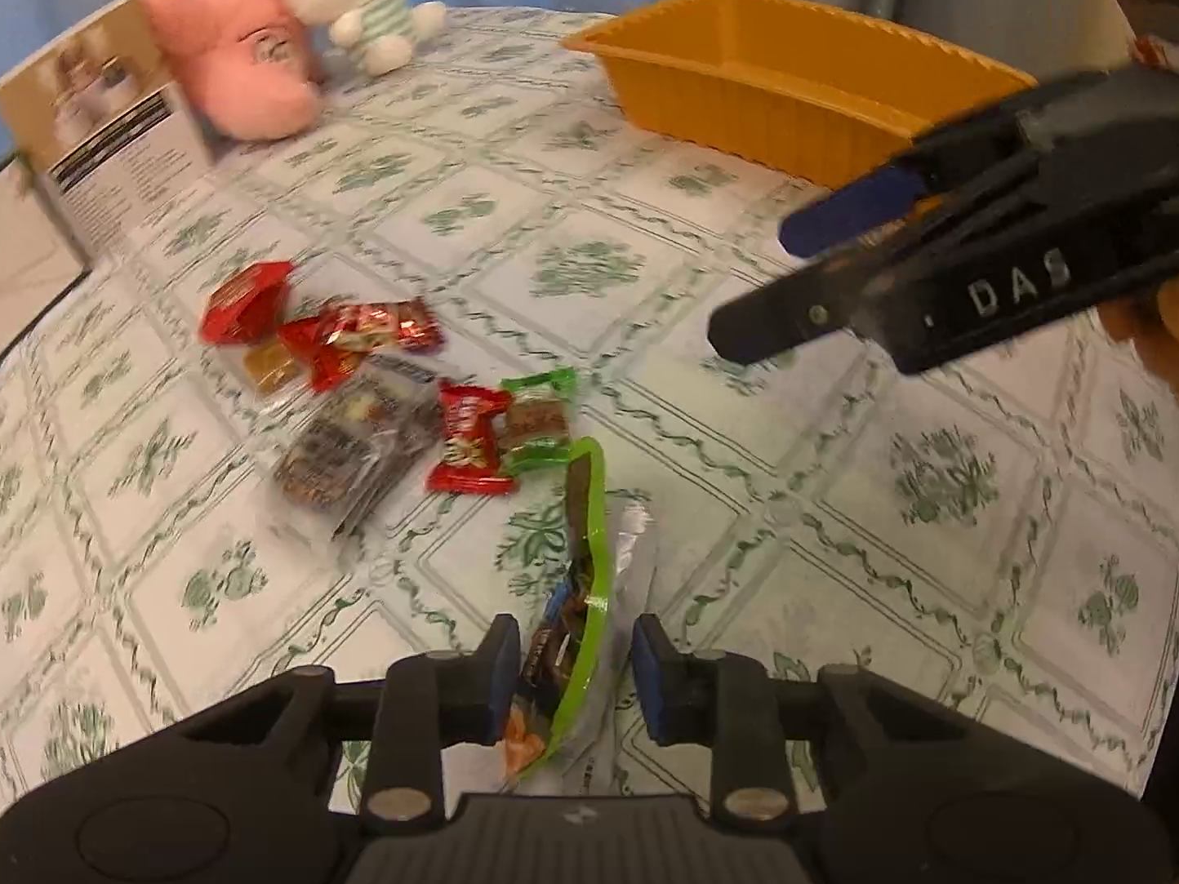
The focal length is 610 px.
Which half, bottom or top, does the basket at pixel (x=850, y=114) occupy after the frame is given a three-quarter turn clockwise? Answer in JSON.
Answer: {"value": "top"}
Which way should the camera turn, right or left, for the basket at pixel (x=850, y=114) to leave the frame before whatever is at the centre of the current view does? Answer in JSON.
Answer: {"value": "left"}
